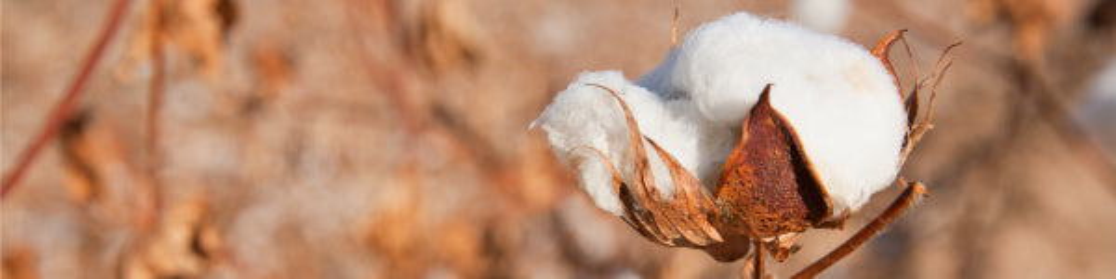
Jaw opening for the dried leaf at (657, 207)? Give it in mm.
~17 mm

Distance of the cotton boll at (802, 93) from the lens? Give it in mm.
~227 mm

